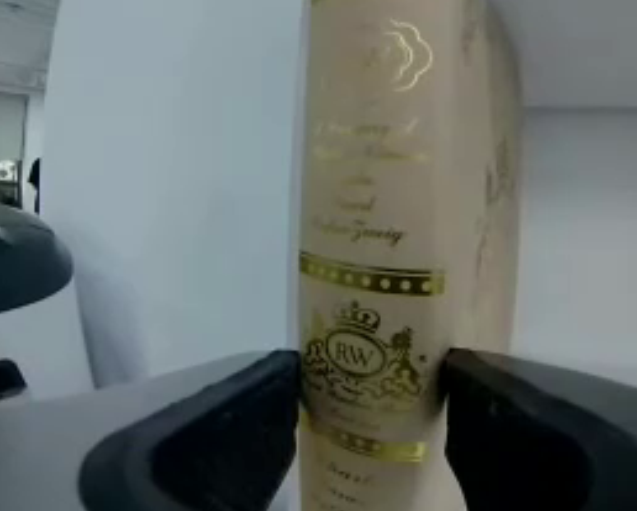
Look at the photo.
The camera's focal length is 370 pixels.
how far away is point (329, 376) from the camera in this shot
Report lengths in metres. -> From where the picture was taken, point (329, 376) is about 0.102m away.
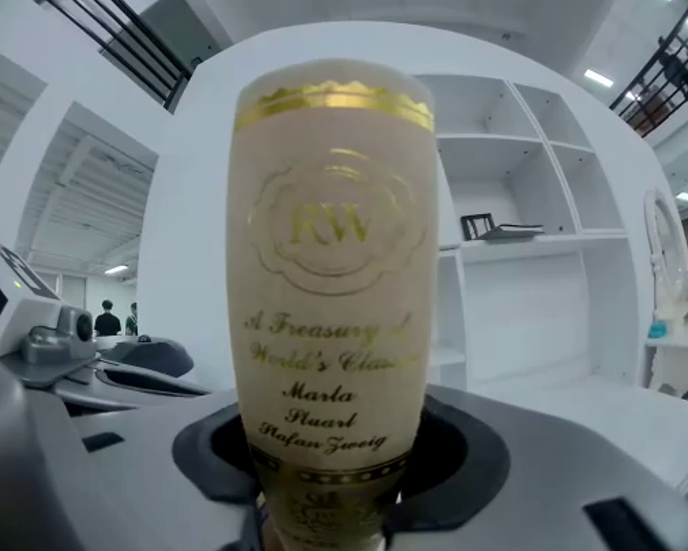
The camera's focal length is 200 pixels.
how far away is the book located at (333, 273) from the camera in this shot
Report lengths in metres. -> From where the picture was taken, the book located at (333, 273) is about 0.043m away.
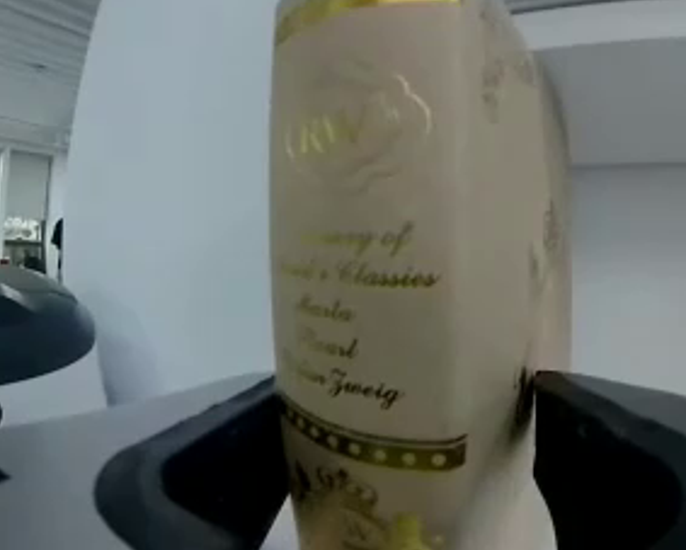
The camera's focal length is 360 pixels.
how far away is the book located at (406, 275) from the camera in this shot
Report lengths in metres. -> From where the picture was taken, the book located at (406, 275) is about 0.055m away.
